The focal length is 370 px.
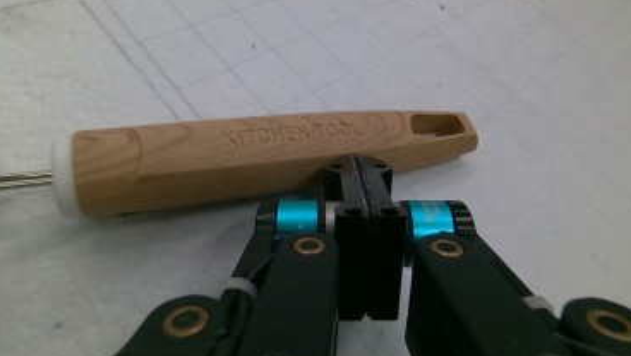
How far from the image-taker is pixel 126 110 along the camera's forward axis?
0.372 feet

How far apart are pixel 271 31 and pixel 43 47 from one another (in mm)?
76

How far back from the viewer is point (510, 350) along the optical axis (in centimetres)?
4.6

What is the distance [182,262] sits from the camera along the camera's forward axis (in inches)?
3.77

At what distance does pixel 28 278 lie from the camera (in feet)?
0.282

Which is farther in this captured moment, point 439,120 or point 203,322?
point 439,120

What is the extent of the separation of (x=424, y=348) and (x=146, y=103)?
4.05 inches

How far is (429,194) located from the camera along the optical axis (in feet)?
0.412

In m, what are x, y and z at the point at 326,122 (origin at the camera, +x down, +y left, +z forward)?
(-0.015, -0.003, 0.101)

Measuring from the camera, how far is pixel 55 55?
116 mm

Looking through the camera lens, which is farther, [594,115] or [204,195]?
[594,115]

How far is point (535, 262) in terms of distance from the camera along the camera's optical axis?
0.403ft

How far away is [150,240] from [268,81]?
68mm

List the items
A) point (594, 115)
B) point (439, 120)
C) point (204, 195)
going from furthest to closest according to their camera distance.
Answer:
point (594, 115)
point (439, 120)
point (204, 195)

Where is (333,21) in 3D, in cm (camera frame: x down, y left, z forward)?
(-6.7, -0.8, 15.8)

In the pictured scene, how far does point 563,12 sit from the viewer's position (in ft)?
0.703

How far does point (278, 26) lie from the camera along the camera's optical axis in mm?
148

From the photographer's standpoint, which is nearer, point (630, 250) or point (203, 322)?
point (203, 322)

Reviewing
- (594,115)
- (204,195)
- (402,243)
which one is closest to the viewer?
(402,243)

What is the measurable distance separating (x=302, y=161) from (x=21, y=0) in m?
0.113

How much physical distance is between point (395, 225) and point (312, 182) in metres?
0.034

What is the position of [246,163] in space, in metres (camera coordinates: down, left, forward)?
(-0.004, 0.018, 0.097)

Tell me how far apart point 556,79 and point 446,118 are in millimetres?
93
